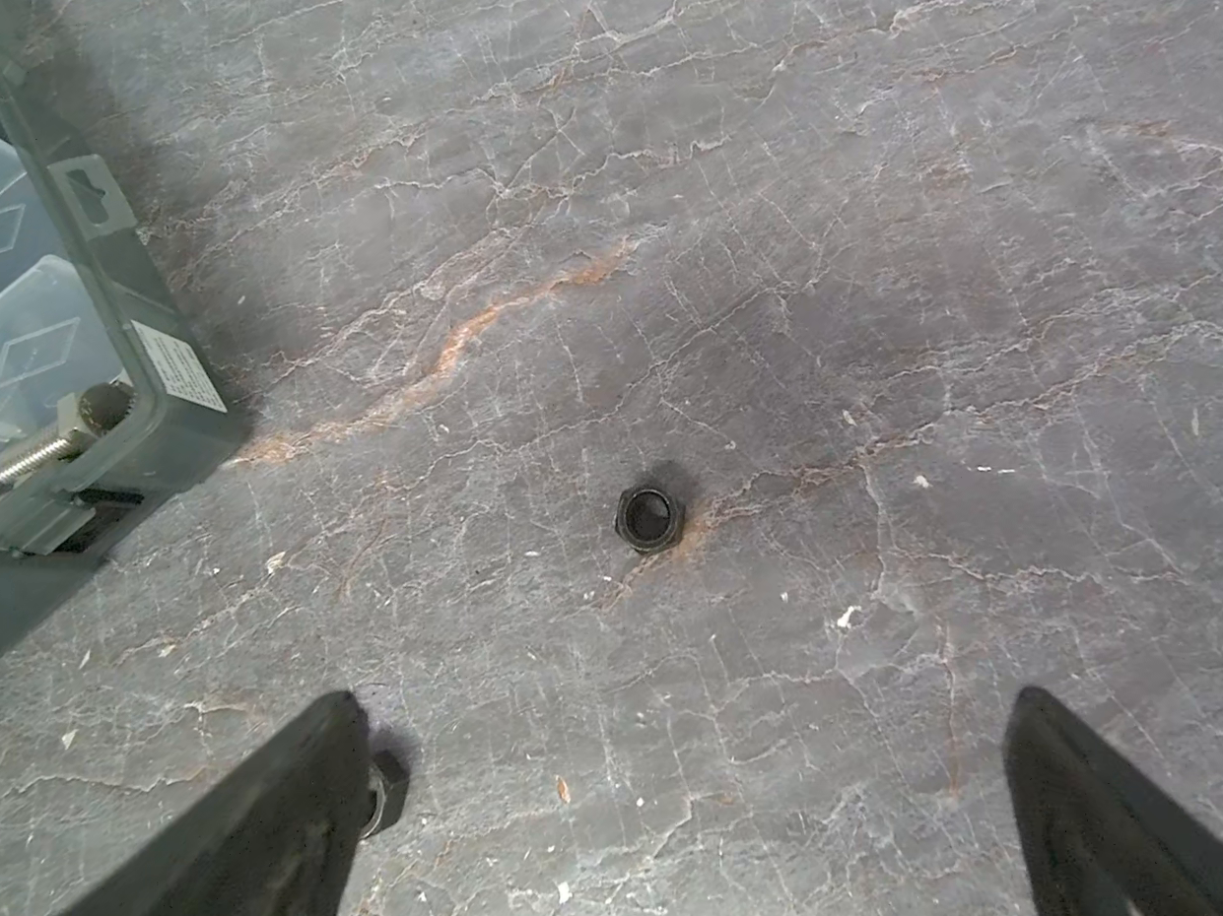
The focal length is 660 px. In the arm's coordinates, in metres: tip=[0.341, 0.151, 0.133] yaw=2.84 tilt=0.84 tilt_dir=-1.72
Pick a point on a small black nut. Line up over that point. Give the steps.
Small black nut: at (646, 506)
Going straight down, the gripper lands at: (745, 677)
Gap right in the picture ≈ -0.030 m
Gap up in the picture ≈ 0.049 m
Picture right, in the arm's axes = (cos(yaw), sin(yaw)) = (cos(2.84), sin(2.84)) = (-0.955, 0.297)
Picture up, in the arm's axes = (-sin(yaw), cos(yaw)) = (-0.297, -0.955)
Move = gap right × picture right + gap up × picture up = -0.030 × (-0.955, 0.297) + 0.049 × (-0.297, -0.955) = (0.014, -0.056) m
Goal = tip + move = (0.341, 0.151) + (0.014, -0.056) = (0.355, 0.095) m
Length of the move = √(0.014² + (-0.056)²) = 0.058 m
Lined up already (within 0.02 m)? 0.058 ≥ 0.02, so no
